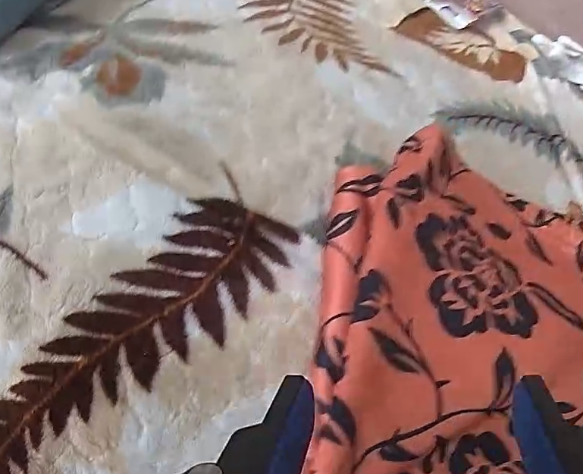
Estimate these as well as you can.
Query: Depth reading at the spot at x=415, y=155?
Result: around 26.2 centimetres
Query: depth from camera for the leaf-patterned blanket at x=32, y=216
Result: around 21.4 centimetres
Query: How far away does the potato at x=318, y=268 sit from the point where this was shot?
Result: not found
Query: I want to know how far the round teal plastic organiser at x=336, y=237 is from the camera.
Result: round teal plastic organiser not visible
